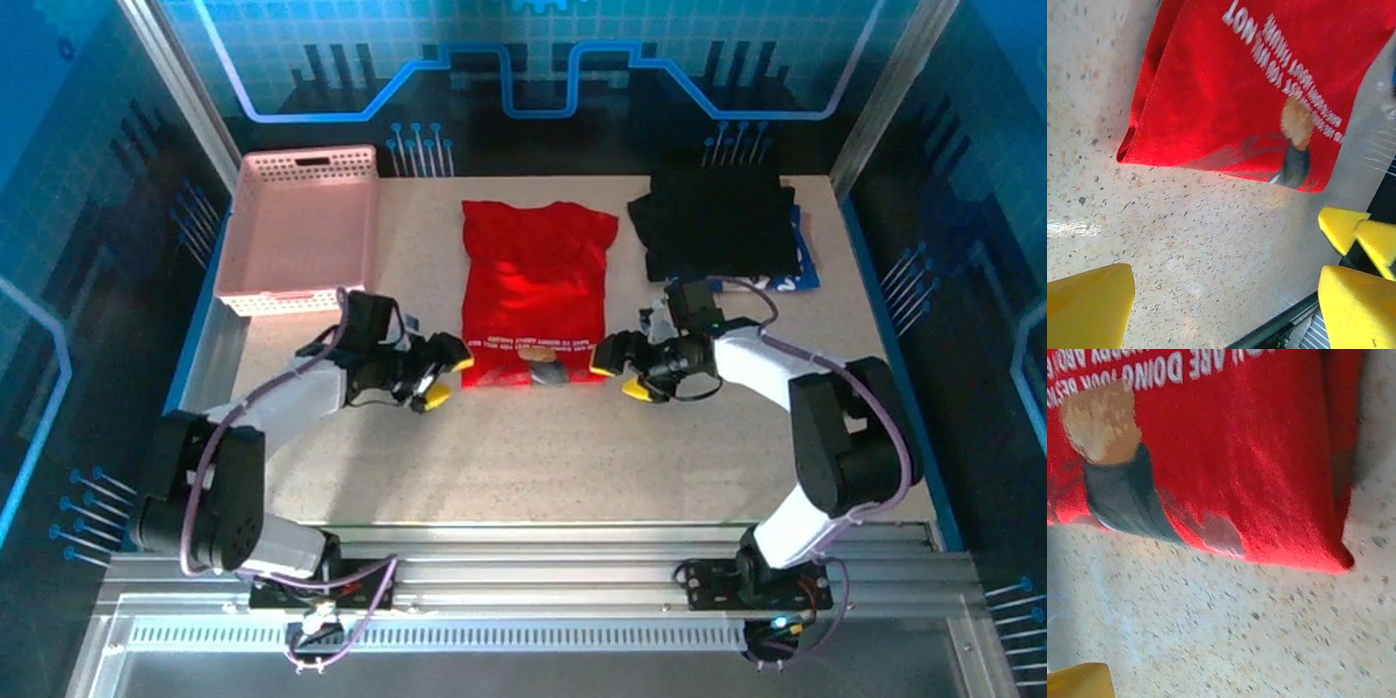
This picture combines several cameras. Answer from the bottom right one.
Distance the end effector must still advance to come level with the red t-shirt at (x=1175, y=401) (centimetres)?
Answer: 6.8 cm
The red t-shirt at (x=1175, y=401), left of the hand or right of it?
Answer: Left
